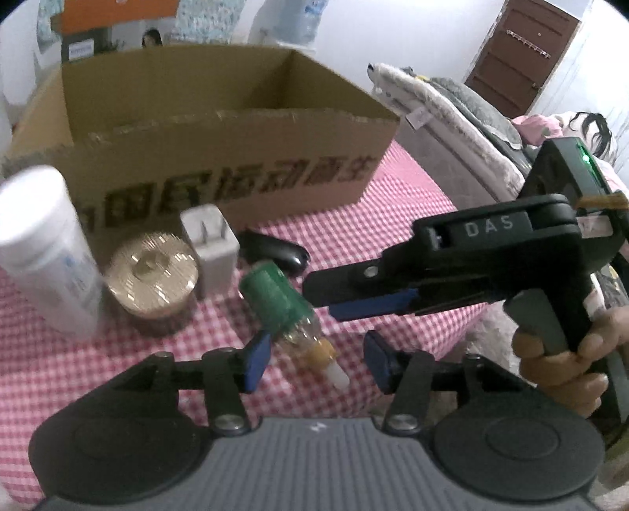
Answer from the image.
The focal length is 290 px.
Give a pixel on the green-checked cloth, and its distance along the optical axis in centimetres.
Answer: not in frame
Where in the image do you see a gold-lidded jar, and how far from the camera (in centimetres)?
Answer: (151, 275), 15.1cm
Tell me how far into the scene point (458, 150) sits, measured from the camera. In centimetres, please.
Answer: 60.6cm
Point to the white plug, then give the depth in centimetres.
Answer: (210, 244), 17.3cm
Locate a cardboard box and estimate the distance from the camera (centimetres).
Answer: (220, 169), 18.2cm
